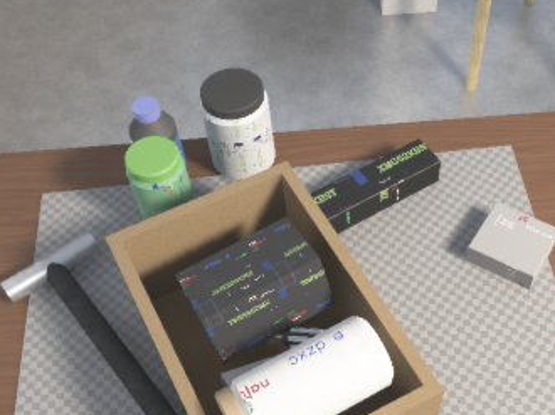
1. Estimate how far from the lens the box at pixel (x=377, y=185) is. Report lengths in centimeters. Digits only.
88.0
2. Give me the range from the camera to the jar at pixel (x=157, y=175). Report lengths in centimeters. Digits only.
83.0
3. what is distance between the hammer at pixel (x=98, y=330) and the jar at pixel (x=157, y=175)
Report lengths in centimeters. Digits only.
17.5
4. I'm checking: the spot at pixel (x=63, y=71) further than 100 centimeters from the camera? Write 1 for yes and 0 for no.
1
